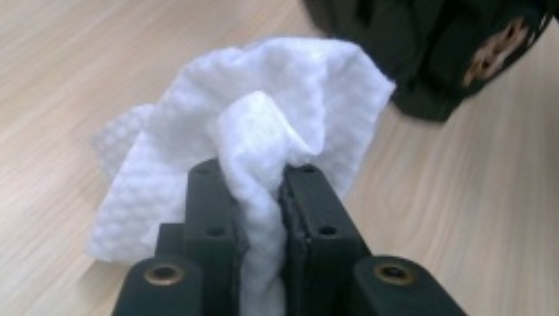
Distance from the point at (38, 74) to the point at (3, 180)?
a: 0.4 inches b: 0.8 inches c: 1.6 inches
c: 1.6 inches

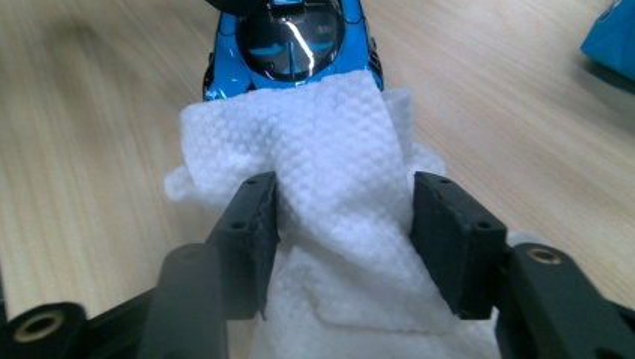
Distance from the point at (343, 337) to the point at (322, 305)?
0.4 inches

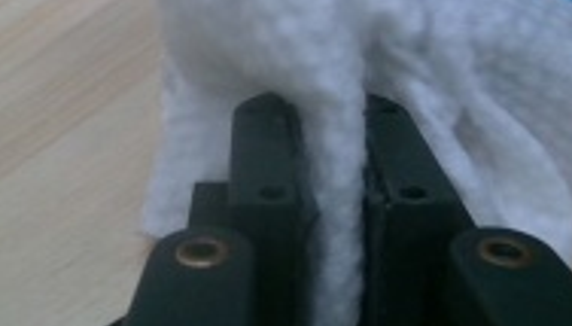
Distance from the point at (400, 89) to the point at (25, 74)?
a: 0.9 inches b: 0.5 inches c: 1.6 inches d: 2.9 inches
d: 2.9 inches

